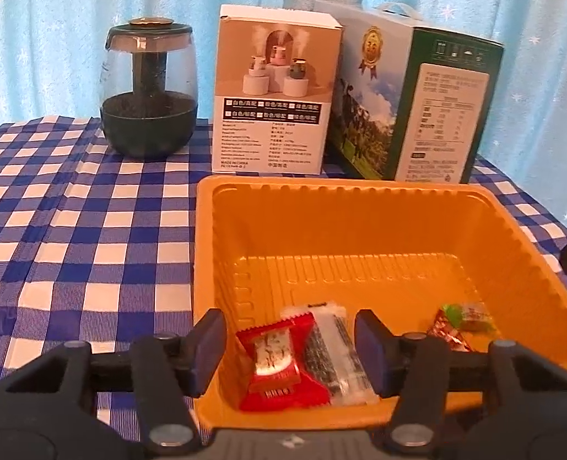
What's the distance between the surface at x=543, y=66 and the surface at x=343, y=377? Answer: Roughly 75.4 centimetres
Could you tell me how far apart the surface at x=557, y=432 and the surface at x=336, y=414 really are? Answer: Roughly 13.9 centimetres
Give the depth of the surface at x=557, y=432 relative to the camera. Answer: Roughly 5.3 centimetres
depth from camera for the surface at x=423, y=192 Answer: Roughly 35.1 centimetres
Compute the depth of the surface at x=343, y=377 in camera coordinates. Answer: Roughly 23.8 centimetres
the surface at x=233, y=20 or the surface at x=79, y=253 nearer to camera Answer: The surface at x=79, y=253
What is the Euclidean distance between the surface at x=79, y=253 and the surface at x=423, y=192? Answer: Roughly 30.8 centimetres
